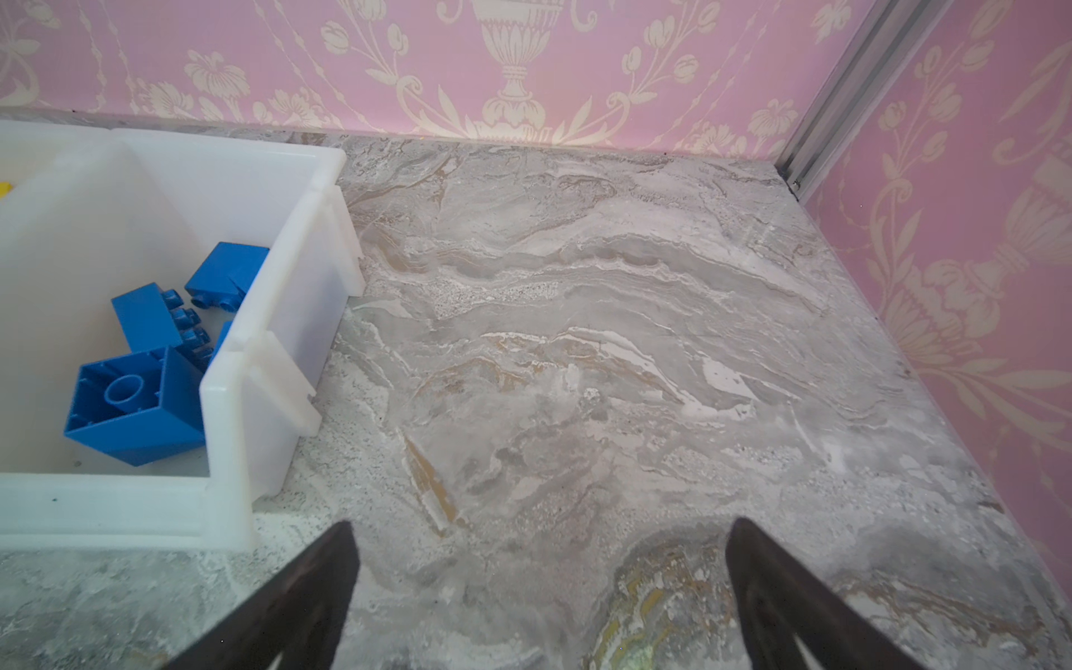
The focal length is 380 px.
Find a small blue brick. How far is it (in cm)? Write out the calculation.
Position in the image: (135, 406)
Edges: (124, 355), (143, 464)
Apparent span = √((143 - 124)² + (464 - 355)²) = 111 px
Real span ≈ 4.7 cm
Distance from the camera = focal length · real span / apparent span = 380 · 4.7 / 111 = 16.1 cm
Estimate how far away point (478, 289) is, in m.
0.265
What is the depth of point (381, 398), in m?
0.214
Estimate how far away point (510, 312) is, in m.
0.257
